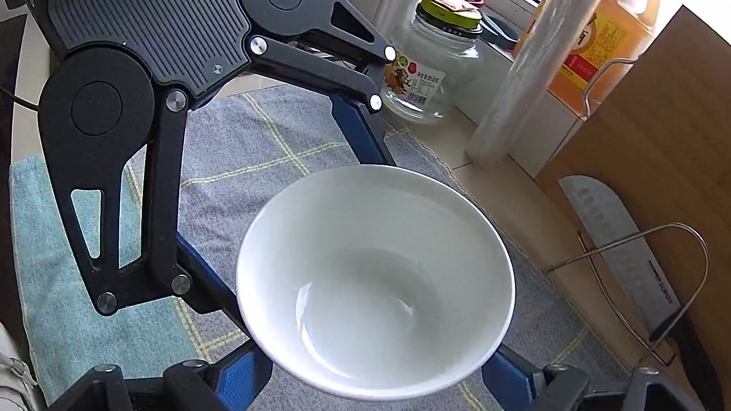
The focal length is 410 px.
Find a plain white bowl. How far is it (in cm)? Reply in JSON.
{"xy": [376, 278], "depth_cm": 17.2}
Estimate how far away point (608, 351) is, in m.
0.35
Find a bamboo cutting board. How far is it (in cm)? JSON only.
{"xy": [722, 179], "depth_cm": 26.5}
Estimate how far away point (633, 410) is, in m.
0.06
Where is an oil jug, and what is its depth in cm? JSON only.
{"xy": [612, 20], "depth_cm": 33.9}
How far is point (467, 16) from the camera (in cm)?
39.4
